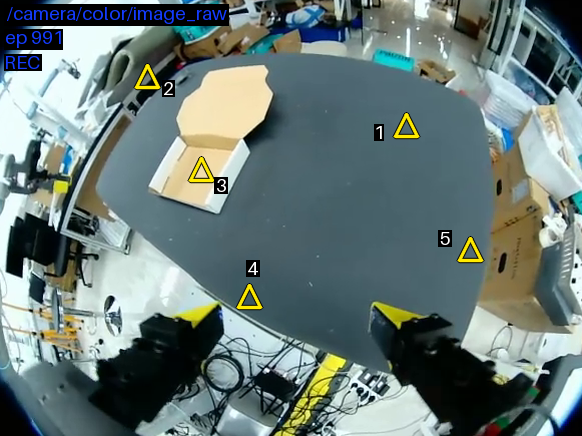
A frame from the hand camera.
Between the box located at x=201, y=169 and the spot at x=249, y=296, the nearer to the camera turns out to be the spot at x=249, y=296.
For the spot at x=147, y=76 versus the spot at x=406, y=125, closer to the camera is the spot at x=406, y=125.
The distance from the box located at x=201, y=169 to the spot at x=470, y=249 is 55.0 cm.
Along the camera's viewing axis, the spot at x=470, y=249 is 25.9 cm out.
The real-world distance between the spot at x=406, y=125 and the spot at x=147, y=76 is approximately 234.8 cm.
